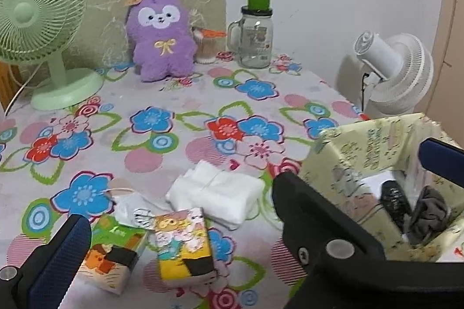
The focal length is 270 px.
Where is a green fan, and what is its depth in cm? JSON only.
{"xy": [29, 20], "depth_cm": 33.7}
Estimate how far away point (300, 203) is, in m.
0.078
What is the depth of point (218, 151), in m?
0.370
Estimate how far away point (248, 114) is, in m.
0.445
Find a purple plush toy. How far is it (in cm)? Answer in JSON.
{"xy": [160, 32], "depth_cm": 52.3}
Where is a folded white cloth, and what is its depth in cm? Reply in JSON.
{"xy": [215, 192], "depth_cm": 27.4}
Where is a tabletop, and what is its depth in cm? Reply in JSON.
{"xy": [149, 150], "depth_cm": 37.7}
